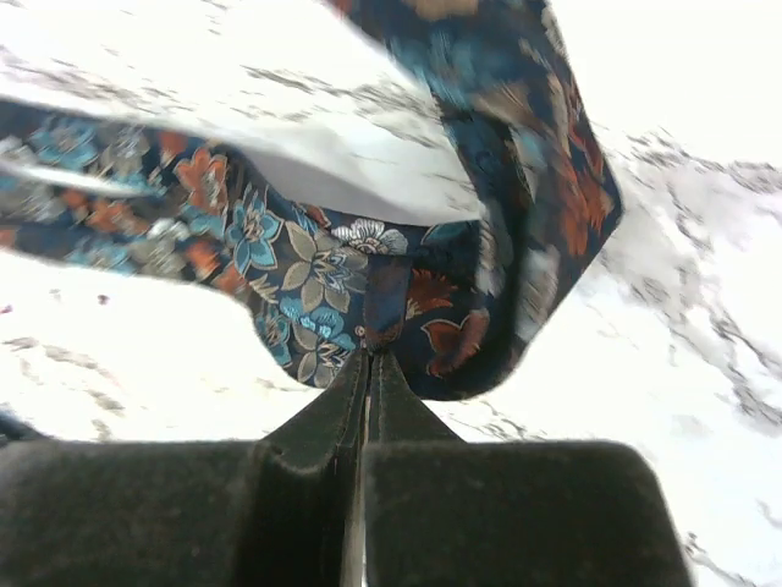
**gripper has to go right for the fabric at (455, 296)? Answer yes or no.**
yes

